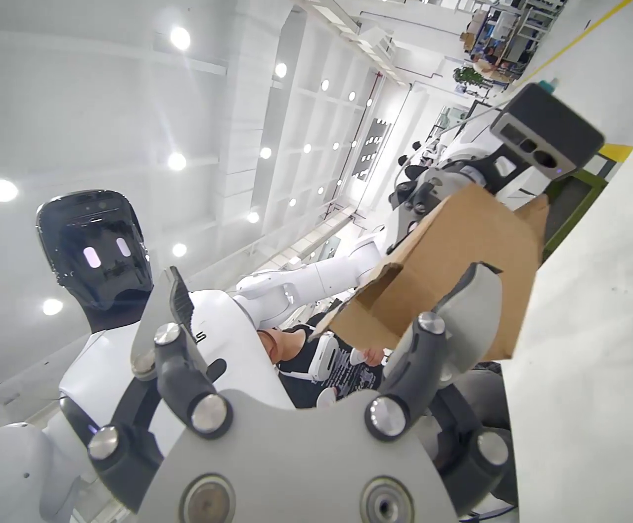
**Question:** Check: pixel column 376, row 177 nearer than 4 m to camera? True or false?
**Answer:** False.

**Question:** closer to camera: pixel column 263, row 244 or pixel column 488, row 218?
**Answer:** For pixel column 263, row 244 versus pixel column 488, row 218, closer to the camera is pixel column 488, row 218.

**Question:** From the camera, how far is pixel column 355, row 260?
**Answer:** Along the camera's viewing axis, pixel column 355, row 260 is 0.55 m out.

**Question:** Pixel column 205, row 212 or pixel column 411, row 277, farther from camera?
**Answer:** Of pixel column 205, row 212 and pixel column 411, row 277, the one farther from the camera is pixel column 205, row 212.

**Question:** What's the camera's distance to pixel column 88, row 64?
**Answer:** Along the camera's viewing axis, pixel column 88, row 64 is 2.49 m out.

